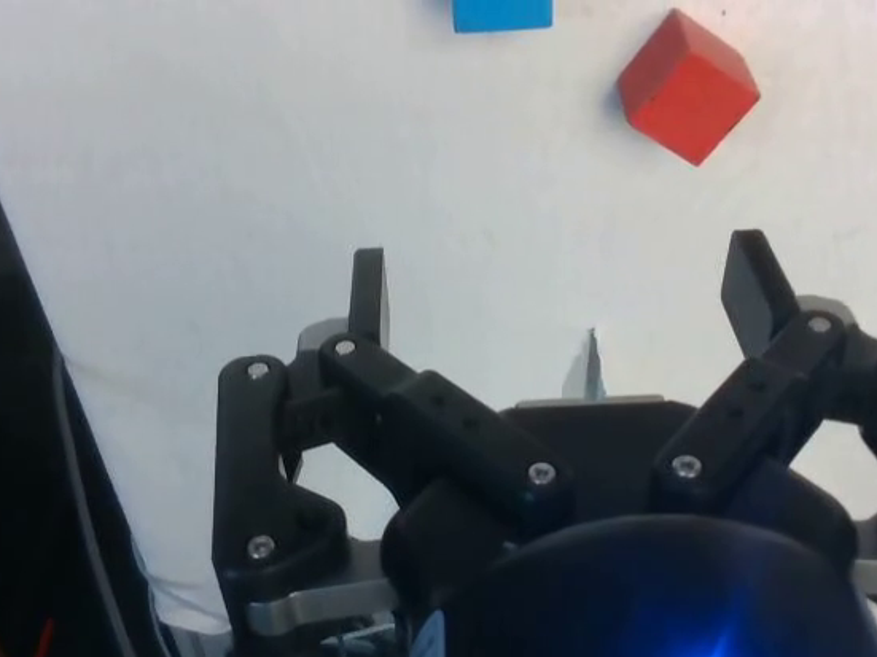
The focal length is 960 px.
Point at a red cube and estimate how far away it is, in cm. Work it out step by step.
Location: (686, 88)
Edges: (648, 137), (725, 42)
Size in the image = √((725 - 648)² + (137 - 42)²) = 122 px
Real size ≈ 6.6 cm
Depth = focal length · real size / size in the image = 960 · 6.6 / 122 = 51.9 cm
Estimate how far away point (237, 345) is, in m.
0.688
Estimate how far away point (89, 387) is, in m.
0.717
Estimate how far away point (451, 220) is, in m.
0.613
